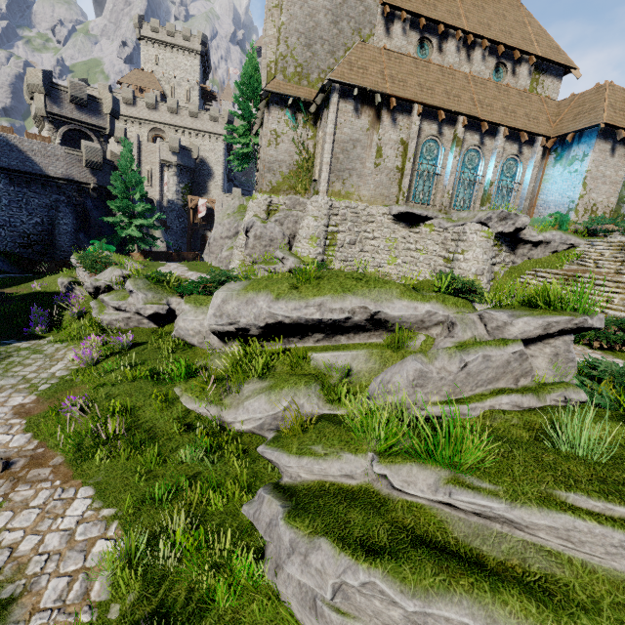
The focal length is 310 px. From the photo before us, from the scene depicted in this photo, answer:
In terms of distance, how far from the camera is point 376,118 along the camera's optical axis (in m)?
17.6

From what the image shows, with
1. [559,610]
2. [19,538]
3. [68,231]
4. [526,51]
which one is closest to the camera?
[559,610]

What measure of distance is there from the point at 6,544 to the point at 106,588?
175 cm

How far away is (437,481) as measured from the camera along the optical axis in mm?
3504

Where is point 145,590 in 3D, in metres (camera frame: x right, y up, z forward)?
(-2.23, -3.70, 4.16)

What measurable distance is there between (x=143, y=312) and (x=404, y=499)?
10902 millimetres

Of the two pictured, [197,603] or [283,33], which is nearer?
[197,603]

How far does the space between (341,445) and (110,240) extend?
3350 cm

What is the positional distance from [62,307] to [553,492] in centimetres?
2007

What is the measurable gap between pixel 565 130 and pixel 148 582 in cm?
2759

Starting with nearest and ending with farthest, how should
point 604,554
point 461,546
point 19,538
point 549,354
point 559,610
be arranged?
point 559,610 → point 604,554 → point 461,546 → point 19,538 → point 549,354

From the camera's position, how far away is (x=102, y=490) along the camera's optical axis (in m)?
5.53

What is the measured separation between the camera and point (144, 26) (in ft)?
175

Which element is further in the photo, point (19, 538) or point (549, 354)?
point (549, 354)

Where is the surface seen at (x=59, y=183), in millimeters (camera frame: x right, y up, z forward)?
(-22098, 11283, 27250)

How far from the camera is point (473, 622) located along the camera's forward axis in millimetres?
2500

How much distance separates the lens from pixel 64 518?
4.96m

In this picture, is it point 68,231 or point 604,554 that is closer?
point 604,554

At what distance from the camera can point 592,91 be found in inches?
768

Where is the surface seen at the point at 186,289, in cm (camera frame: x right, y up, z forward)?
(-497, 90, 1227)

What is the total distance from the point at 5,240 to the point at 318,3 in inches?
1170

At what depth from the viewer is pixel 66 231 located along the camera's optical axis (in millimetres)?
27891

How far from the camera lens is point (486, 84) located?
1995cm
